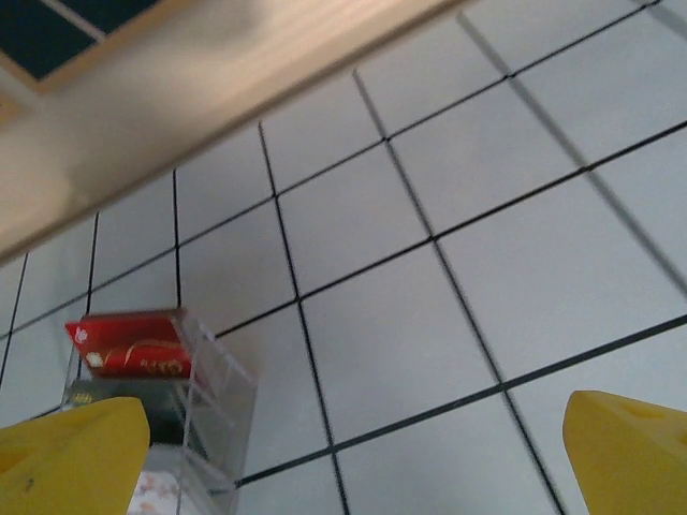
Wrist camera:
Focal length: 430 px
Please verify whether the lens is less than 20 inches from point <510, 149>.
yes
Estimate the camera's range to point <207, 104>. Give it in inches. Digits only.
16.3
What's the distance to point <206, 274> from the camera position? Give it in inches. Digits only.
13.3
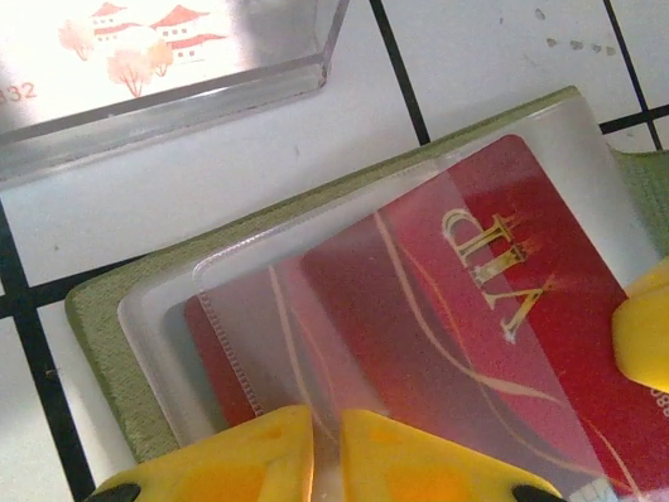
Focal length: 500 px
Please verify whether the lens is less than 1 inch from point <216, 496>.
no
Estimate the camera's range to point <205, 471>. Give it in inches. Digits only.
2.8
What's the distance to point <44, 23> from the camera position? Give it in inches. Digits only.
2.9
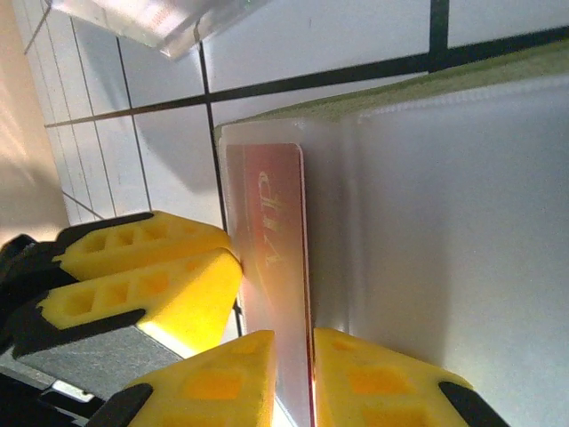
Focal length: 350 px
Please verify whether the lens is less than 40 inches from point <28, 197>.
yes
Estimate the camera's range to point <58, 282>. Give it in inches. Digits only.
5.1
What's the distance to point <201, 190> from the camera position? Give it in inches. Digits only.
6.8
